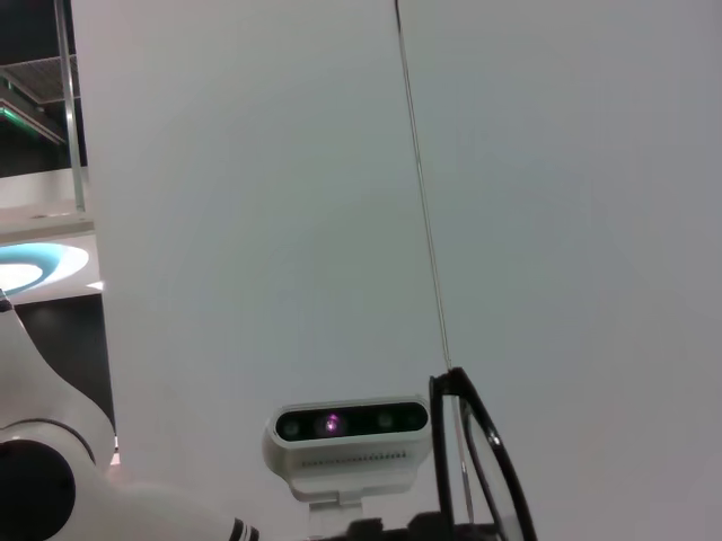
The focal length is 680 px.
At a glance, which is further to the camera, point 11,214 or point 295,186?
point 11,214

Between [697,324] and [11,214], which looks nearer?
[697,324]

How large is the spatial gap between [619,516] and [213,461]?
0.44 meters

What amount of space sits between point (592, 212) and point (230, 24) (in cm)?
47.5

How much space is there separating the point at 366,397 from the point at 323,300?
0.12 meters

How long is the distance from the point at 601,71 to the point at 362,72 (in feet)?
0.90

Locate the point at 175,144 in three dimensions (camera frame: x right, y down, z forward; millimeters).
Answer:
(-225, -150, 798)

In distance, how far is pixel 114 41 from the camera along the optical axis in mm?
818

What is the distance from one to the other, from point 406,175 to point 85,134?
378mm

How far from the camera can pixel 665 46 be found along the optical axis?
0.79 m

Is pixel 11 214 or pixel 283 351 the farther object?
pixel 11 214

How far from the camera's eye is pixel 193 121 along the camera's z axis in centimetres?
80.1

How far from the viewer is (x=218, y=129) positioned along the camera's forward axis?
0.80 meters

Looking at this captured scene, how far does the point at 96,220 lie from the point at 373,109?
34.5 cm

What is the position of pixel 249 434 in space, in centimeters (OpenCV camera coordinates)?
(-13.0, 17.7, 75.2)

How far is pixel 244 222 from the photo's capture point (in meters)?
0.78

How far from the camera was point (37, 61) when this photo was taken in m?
3.35

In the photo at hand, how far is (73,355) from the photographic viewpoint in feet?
10.86

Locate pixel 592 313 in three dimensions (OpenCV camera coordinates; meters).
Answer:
(0.248, 0.045, 0.758)

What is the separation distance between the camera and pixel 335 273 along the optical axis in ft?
2.53

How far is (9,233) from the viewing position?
10.182 feet
